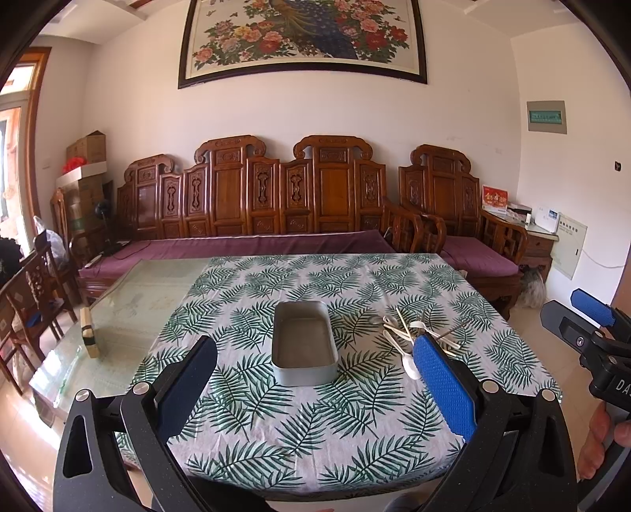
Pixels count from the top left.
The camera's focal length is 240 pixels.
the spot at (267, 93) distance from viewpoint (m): 1.3
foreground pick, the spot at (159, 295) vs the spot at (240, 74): spot at (159, 295)
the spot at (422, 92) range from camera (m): 1.3
